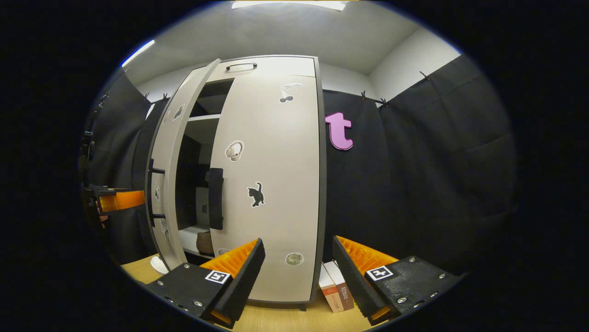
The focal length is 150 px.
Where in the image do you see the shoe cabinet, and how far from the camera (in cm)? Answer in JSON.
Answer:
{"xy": [271, 66], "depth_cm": 37.2}

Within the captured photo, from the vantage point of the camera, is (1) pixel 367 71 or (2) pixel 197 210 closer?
(2) pixel 197 210

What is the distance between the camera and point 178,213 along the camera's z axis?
0.455 metres

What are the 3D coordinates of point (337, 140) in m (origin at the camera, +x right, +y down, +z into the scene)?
(0.235, -0.183, 0.786)

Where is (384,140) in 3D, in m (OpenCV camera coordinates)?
(0.584, -0.214, 0.823)

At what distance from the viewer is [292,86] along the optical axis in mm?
352

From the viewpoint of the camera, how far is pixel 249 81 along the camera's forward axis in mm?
351

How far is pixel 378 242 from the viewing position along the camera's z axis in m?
0.699

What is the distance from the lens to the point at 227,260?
0.089 metres

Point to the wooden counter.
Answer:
[276, 318]

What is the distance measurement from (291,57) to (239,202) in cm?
55.9

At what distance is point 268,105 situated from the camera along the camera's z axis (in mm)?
336

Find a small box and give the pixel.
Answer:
(339,284)

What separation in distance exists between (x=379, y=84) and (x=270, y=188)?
1935mm

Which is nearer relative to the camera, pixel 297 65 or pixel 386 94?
pixel 297 65

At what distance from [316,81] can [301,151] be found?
260mm

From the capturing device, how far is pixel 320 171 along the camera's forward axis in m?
0.322

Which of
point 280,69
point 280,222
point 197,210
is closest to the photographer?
point 280,222

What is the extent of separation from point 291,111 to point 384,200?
774 millimetres

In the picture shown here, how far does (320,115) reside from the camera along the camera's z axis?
342 mm
